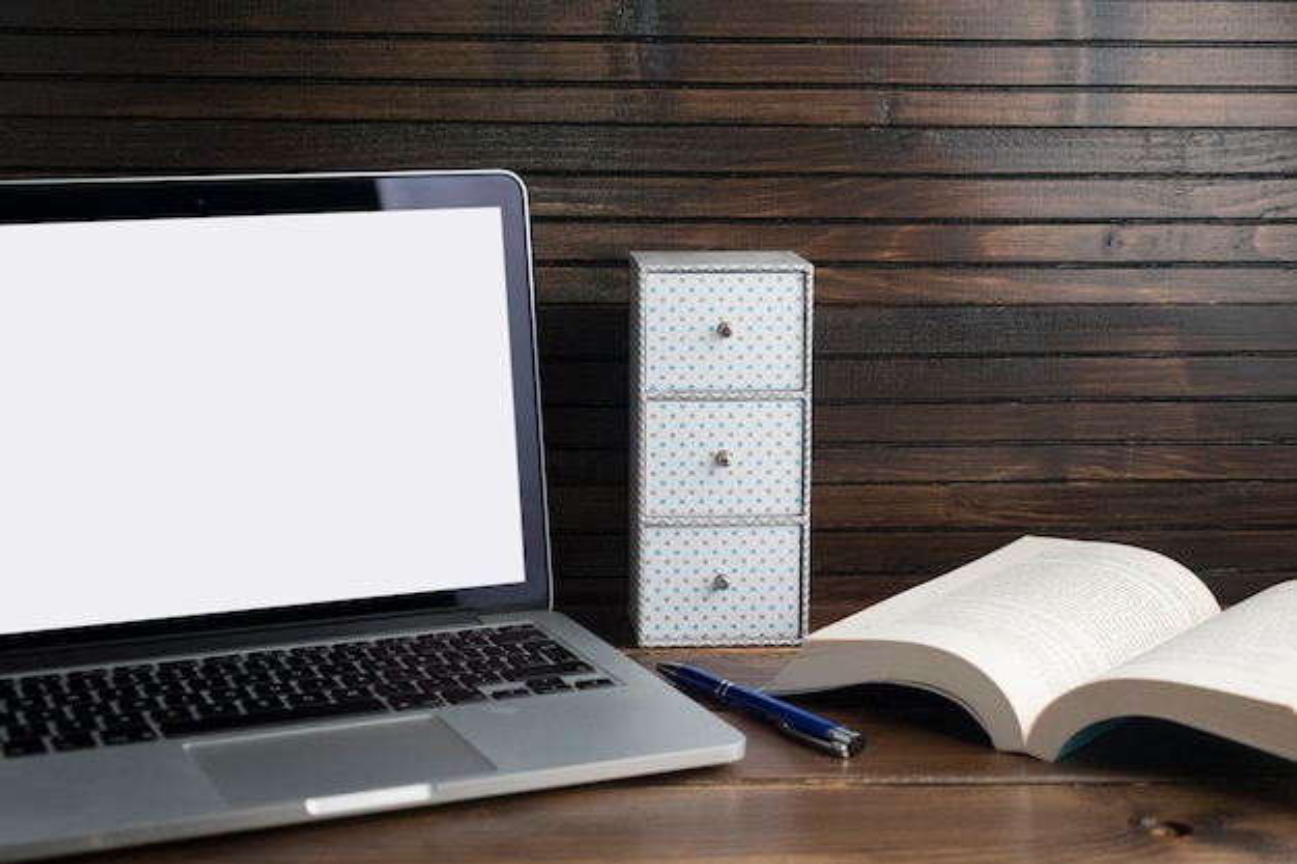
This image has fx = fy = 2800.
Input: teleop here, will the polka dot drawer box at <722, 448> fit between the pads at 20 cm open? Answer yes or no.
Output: yes
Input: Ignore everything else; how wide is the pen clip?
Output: 0.4 cm
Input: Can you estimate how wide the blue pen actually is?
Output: 0.9 cm
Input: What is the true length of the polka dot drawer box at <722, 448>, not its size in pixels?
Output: 17.4 cm
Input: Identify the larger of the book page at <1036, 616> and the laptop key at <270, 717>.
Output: the book page
